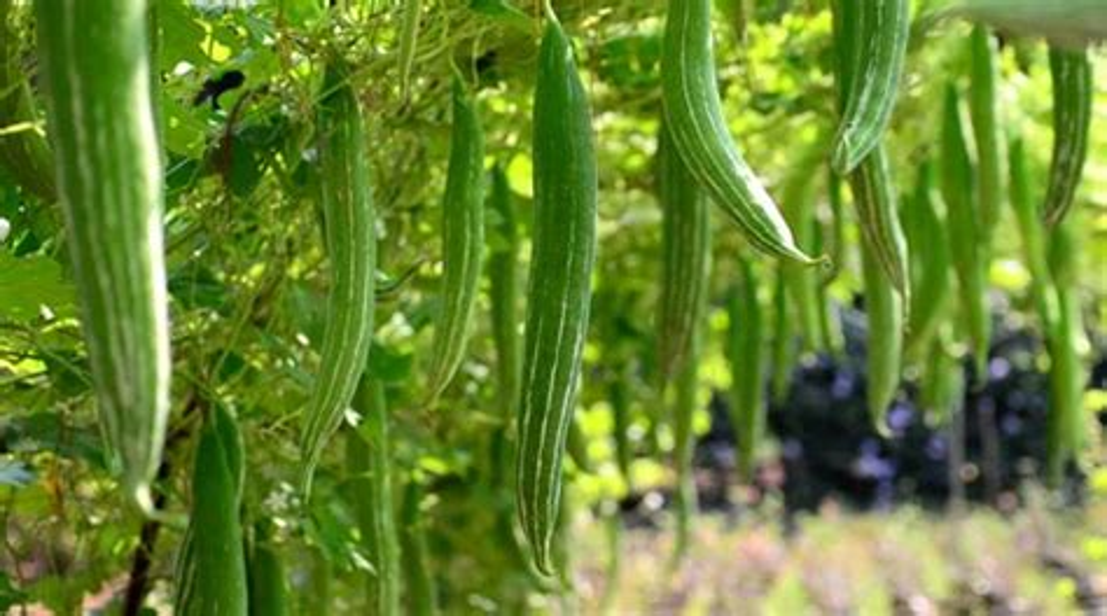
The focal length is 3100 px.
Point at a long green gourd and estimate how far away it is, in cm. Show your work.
Pixel: (554, 288)
Edge pixels: (540, 568), (554, 17)
Span in pixels = sqrt((554 - 540)^2 + (568 - 17)^2) = 551 px
Physical span ≈ 39.5 cm
Distance from the camera = focal length * physical span / span in pixels = 3100 * 39.5 / 551 = 222.2 cm
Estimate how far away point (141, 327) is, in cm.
174.3
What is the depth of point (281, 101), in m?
2.757
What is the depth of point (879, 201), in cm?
281.4
